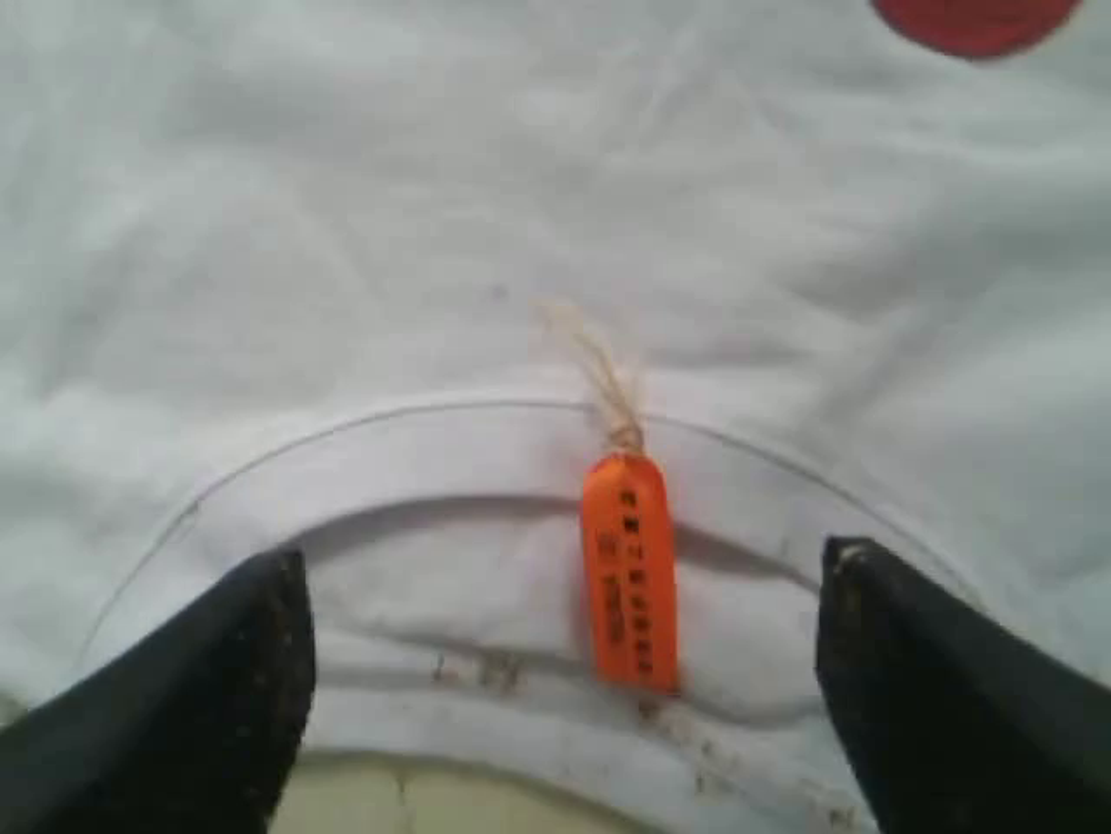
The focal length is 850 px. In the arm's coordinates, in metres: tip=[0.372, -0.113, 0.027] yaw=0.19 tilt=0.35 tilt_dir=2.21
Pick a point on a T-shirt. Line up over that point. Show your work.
T-shirt: at (290, 221)
Going straight down, the gripper lands at: (591, 548)
Offset right in the image ≈ -0.063 m
Offset up in the image ≈ 0.061 m
Image right, in the arm's axes = (cos(yaw), sin(yaw)) = (cos(0.19), sin(0.19)) = (0.982, 0.189)
Image up, in the arm's axes = (-sin(yaw), cos(yaw)) = (-0.189, 0.982)
Move = offset right × image right + offset up × image up = -0.063 × (0.982, 0.189) + 0.061 × (-0.189, 0.982) = (-0.073, 0.048) m
Goal = tip + move = (0.372, -0.113) + (-0.073, 0.048) = (0.299, -0.065) m
Length of the move = √((-0.073)² + 0.048²) = 0.087 m
Lined up before moving (within 0.02 m)? 0.087 ≥ 0.02, so no
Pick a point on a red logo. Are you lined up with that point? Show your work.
Red logo: at (959, 26)
Going straight down, the gripper lands at: (591, 548)
Offset right in the image ≈ 0.062 m
Offset up in the image ≈ 0.092 m
Image right, in the arm's axes = (cos(yaw), sin(yaw)) = (cos(0.19), sin(0.19)) = (0.982, 0.189)
Image up, in the arm's axes = (-sin(yaw), cos(yaw)) = (-0.189, 0.982)
Move = offset right × image right + offset up × image up = 0.062 × (0.982, 0.189) + 0.092 × (-0.189, 0.982) = (0.043, 0.102) m
Goal = tip + move = (0.372, -0.113) + (0.043, 0.102) = (0.415, -0.011) m
Length of the move = √(0.043² + 0.102²) = 0.111 m
Lined up (within 0.02 m)? 0.111 ≥ 0.02, so no
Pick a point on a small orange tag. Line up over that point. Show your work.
Small orange tag: at (627, 520)
Going straight down, the gripper lands at: (591, 548)
Offset right in the image ≈ 0.007 m
Offset up in the image ≈ 0.006 m
Image right, in the arm's axes = (cos(yaw), sin(yaw)) = (cos(0.19), sin(0.19)) = (0.982, 0.189)
Image up, in the arm's axes = (-sin(yaw), cos(yaw)) = (-0.189, 0.982)
Move = offset right × image right + offset up × image up = 0.007 × (0.982, 0.189) + 0.006 × (-0.189, 0.982) = (0.006, 0.007) m
Goal = tip + move = (0.372, -0.113) + (0.006, 0.007) = (0.378, -0.106) m
Length of the move = √(0.006² + 0.007²) = 0.009 m
Lined up before moving (within 0.02 m)? 0.009 < 0.02, so yes
